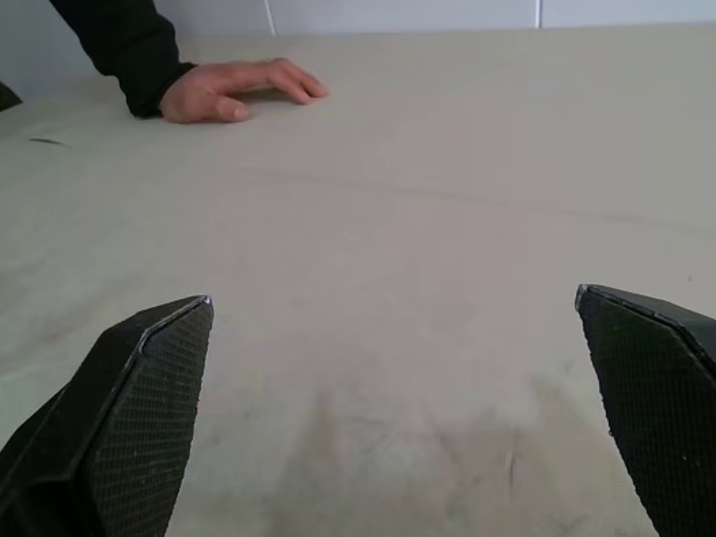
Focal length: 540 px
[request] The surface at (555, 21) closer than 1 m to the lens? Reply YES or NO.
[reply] YES.
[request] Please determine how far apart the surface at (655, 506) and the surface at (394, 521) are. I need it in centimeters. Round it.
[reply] About 9 cm.
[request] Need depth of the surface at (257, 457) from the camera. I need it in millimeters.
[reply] About 184 mm.
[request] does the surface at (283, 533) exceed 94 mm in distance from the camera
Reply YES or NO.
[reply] YES.
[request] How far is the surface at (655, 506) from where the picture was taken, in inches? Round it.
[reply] About 3 in.
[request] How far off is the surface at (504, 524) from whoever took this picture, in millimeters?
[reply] About 152 mm.
